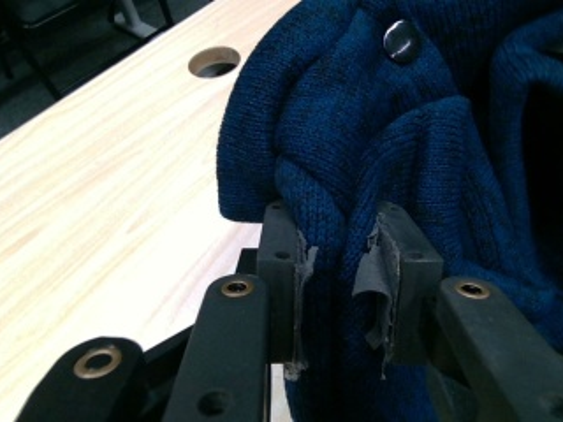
**Question:** Please determine whether the button located at 402,39 is closer to the camera than the spot at 368,389. Yes or no?
**Answer:** no

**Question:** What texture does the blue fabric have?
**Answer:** A ribbed knit texture

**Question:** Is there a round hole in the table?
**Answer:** Yes, there is a round hole in the tabletop.

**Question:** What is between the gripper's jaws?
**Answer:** A fold of dark blue knitted fabric is between the gripper's jaws.

**Question:** How far off is the spot at 157,254 from whoever took this picture?
**Answer:** The picture puts the spot at 157,254 at a depth of 0.249 metres.

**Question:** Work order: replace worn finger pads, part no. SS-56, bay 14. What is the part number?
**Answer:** The part number is SS-56.

